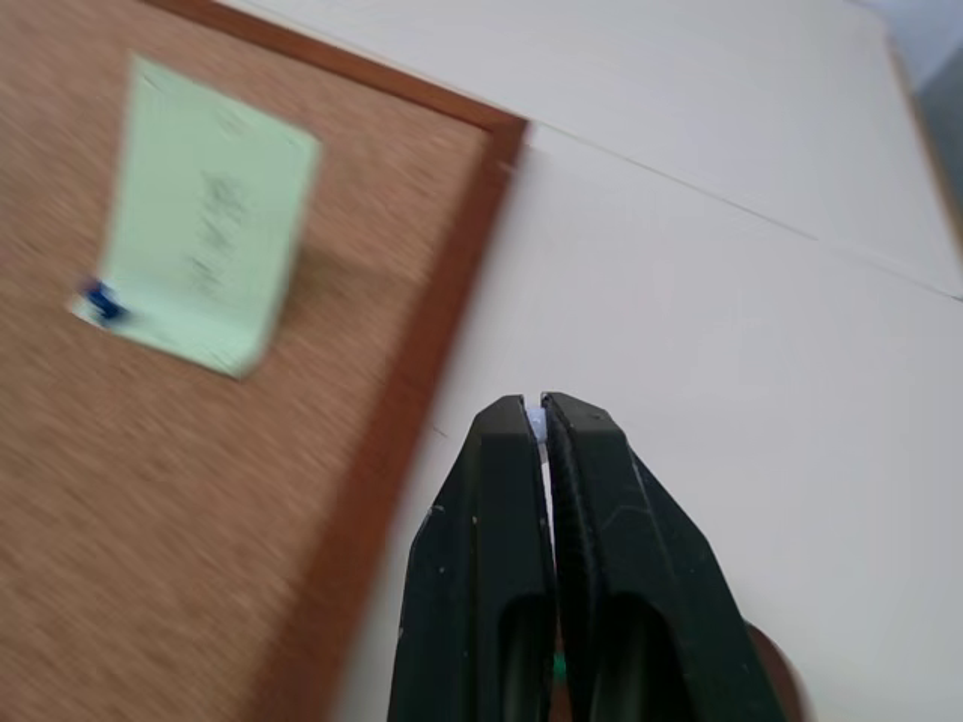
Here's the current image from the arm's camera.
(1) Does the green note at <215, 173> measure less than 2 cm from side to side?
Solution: nope
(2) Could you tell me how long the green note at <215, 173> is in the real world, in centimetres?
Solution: 7.1 cm, roughly.
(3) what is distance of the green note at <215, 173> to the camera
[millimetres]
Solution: Close to 155 mm.
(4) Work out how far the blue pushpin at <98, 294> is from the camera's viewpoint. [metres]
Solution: Somewhere near 0.163 m.
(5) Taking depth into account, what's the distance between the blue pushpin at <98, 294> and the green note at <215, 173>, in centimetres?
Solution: The distance is about 4.9 cm.
